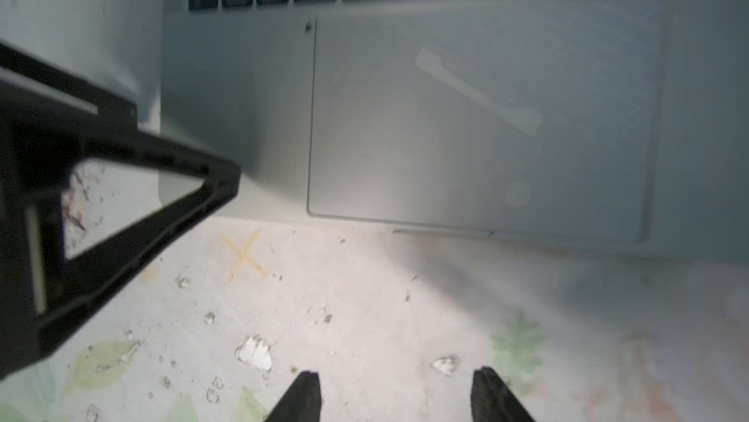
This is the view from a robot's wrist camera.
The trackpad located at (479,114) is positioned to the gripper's right.
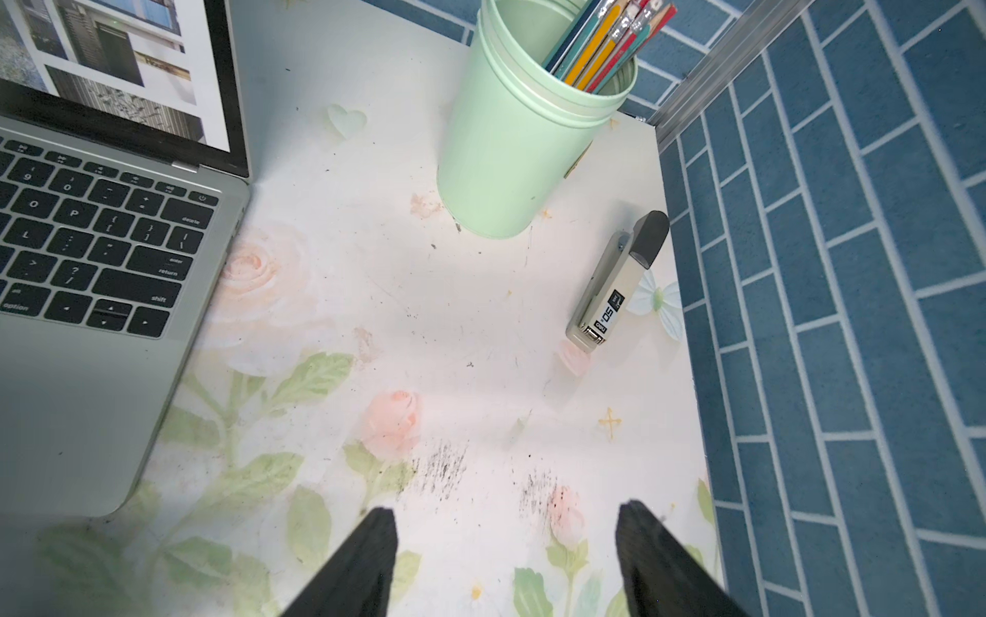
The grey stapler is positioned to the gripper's right.
